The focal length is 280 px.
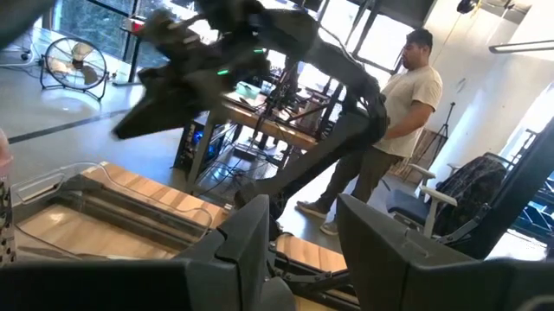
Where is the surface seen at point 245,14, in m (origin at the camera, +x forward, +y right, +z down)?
(0.334, -0.040, -0.173)

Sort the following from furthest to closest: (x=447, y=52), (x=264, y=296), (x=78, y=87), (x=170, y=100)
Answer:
(x=447, y=52), (x=78, y=87), (x=264, y=296), (x=170, y=100)

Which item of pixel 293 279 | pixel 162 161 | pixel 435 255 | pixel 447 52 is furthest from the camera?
pixel 447 52

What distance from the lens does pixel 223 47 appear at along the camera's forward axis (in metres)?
0.333

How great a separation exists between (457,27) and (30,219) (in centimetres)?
486.1

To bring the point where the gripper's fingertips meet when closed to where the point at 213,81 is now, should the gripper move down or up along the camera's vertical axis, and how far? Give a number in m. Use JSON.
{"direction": "up", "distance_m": 0.104}

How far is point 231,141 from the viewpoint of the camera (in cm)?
286.9

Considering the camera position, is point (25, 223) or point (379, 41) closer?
point (25, 223)

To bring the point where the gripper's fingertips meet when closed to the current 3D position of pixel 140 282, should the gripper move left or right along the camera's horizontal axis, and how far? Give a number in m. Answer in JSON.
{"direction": "left", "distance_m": 0.028}

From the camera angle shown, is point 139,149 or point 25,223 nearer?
point 25,223

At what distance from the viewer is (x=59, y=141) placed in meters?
2.219

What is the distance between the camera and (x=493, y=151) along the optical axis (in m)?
3.666

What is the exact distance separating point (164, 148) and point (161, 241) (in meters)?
2.462

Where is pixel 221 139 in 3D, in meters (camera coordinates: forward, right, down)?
(2.573, -0.528, -0.172)

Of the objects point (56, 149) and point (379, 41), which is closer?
point (56, 149)

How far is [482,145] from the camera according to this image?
3739mm

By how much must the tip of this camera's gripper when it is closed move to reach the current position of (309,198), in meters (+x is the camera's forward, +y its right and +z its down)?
(2.736, 0.301, 0.386)

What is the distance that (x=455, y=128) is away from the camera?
163.59 inches

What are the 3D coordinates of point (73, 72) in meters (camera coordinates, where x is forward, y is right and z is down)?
(3.120, -2.313, -0.971)

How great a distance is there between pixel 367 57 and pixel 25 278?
4.853 meters

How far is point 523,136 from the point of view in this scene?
11.623 feet

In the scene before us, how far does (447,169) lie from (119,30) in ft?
17.161

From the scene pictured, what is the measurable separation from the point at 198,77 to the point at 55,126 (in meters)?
2.767

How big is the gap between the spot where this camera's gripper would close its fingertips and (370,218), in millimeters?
33

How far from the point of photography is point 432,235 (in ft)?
6.648

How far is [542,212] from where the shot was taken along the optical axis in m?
3.754

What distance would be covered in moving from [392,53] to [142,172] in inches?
153.69
